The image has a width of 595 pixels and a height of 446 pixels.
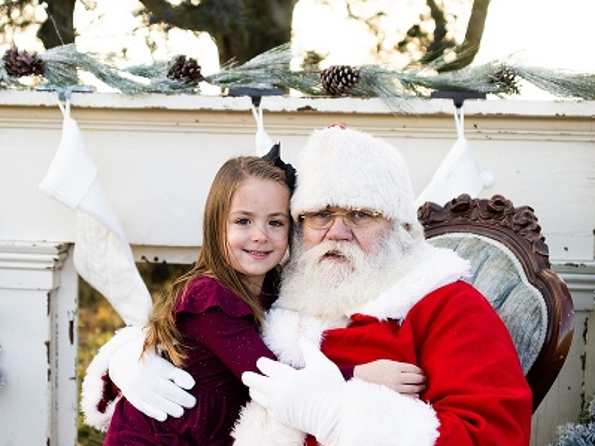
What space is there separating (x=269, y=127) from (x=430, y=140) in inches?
21.4

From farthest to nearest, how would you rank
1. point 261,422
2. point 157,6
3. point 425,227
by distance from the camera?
point 157,6 → point 425,227 → point 261,422

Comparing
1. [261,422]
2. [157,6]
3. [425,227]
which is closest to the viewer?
[261,422]

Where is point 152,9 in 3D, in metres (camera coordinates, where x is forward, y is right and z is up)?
(4.73, -0.78, 1.14)

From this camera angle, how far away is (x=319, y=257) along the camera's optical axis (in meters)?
2.21

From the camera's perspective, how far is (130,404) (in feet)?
7.47

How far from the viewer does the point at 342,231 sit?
218 cm

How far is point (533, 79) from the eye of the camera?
9.64 feet

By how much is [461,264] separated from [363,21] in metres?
3.43

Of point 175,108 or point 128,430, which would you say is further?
point 175,108

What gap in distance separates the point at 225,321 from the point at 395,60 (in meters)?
1.27

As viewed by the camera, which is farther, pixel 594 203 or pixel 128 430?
pixel 594 203

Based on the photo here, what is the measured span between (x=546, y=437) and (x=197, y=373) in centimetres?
135

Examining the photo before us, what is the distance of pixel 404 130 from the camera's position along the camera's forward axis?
2.99 meters

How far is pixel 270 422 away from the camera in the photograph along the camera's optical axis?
209 cm

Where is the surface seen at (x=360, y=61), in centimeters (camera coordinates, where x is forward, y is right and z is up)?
(306, 21, 55)

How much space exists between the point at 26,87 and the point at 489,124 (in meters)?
1.57

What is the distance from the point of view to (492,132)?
2.96 metres

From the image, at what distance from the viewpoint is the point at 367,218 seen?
2.20m

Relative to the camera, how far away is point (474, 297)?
2091mm

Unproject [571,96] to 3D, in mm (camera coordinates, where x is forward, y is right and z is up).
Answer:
(2882, 876, 405)

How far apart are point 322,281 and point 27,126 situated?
1.34m

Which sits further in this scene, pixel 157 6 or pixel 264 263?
pixel 157 6
